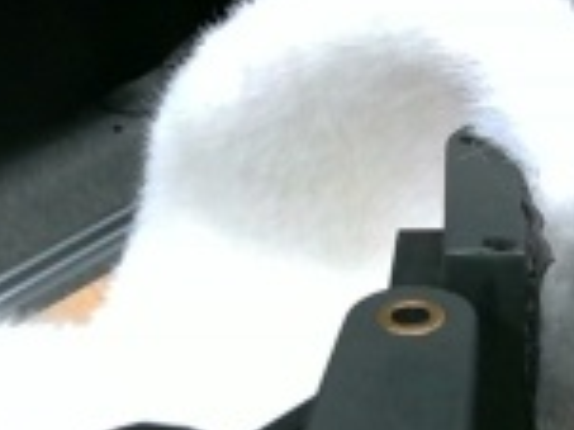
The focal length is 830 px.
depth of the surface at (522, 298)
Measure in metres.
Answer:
0.078 metres
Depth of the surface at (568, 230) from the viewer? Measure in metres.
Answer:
0.093 metres
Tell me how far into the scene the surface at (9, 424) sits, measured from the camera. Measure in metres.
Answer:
0.227 metres
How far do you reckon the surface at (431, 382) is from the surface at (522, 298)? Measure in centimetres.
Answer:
2.0 centimetres
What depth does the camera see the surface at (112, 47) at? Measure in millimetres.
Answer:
1724 millimetres
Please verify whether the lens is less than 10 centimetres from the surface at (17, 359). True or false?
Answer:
false
